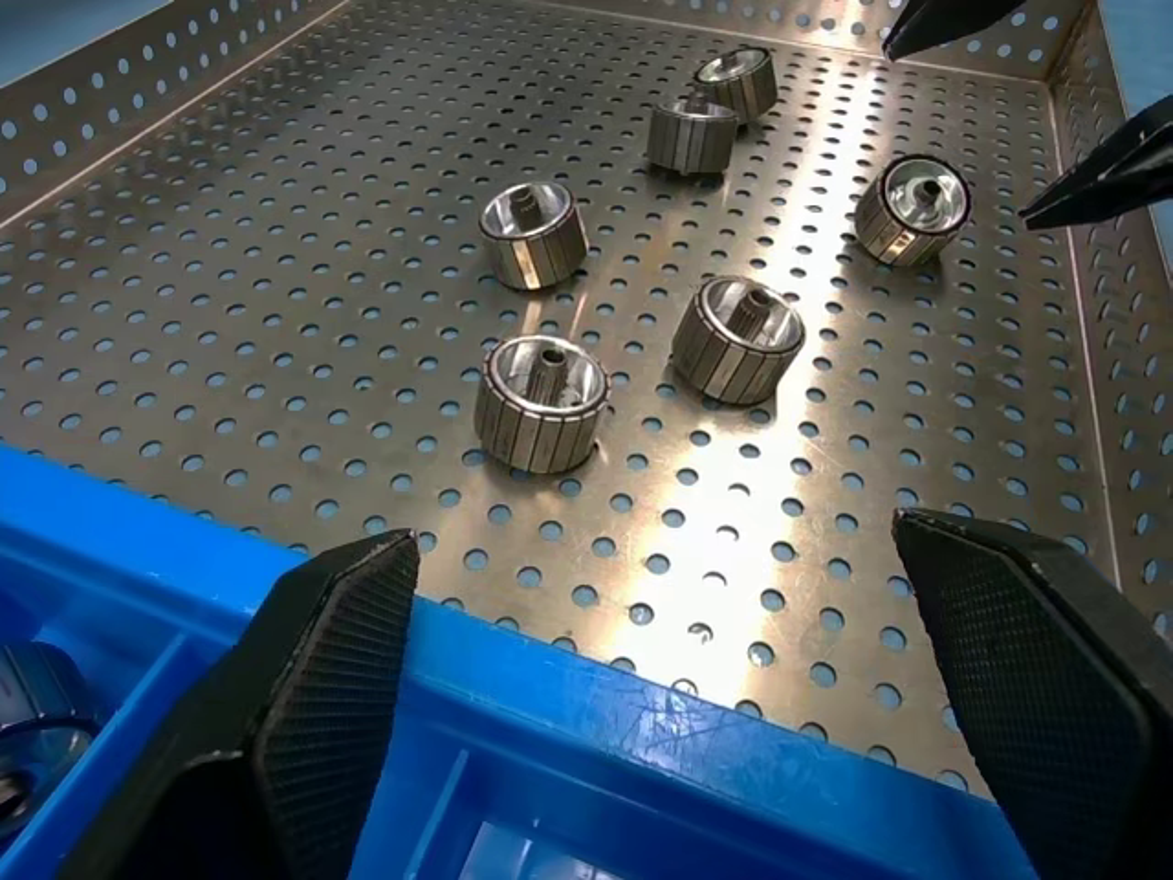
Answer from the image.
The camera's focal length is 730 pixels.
For the blue tray near (539,761) to get to the metal roller near (739,334), it must be dragged across the image to the right.
The way the blue tray near (539,761) must go, vertically in the frame, to land at the metal roller near (739,334) is up.
toward the blue tray near (539,761), the camera-relative depth direction for the metal roller near (739,334): closer
